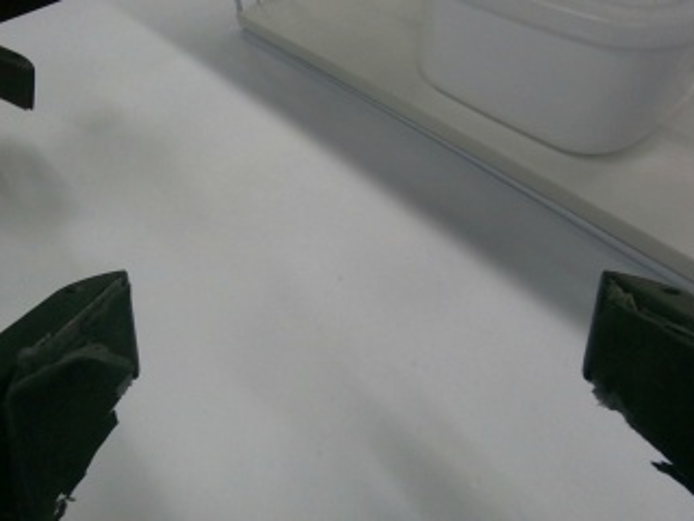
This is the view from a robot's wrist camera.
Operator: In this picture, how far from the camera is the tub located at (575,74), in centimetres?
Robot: 19.0
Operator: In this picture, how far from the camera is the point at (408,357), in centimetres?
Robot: 18.2
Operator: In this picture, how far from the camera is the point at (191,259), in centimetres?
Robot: 21.7
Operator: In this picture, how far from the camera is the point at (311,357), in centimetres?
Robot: 18.4
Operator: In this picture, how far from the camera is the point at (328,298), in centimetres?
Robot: 20.0
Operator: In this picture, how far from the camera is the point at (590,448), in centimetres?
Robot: 15.9
